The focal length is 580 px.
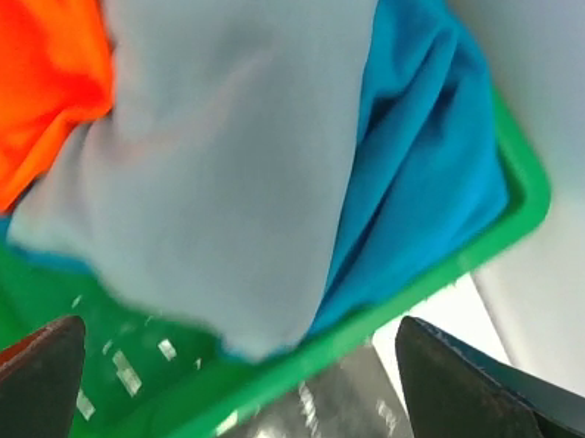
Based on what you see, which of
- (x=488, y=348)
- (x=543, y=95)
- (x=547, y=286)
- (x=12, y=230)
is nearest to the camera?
(x=543, y=95)

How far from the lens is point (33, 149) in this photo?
233 millimetres

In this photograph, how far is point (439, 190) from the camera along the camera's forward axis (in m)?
0.218

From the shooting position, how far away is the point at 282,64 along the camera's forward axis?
0.175 m

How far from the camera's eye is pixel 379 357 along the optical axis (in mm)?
296

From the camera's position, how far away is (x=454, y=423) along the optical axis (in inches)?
4.39

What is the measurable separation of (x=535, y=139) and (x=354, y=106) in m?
0.088

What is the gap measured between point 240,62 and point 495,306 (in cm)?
20.4

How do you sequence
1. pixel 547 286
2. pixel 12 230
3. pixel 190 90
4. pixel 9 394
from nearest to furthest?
pixel 9 394 < pixel 190 90 < pixel 12 230 < pixel 547 286

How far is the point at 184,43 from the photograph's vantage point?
0.608 ft

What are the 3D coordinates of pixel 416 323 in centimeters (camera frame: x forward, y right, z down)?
(14.1, 3.0, 2.5)

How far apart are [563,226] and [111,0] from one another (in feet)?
0.630

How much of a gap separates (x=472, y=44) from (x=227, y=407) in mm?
163

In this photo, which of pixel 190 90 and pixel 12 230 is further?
pixel 12 230

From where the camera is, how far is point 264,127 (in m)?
0.177

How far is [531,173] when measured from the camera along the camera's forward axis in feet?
0.782

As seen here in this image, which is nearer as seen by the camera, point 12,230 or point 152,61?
point 152,61

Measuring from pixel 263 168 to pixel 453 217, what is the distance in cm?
8.1

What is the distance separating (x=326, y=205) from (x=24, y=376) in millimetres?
105

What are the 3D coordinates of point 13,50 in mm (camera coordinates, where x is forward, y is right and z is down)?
(214, -105, -64)

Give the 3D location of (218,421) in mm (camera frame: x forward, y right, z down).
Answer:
(223, -29, 80)

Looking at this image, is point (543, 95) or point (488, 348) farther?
point (488, 348)

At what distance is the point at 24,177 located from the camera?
237mm
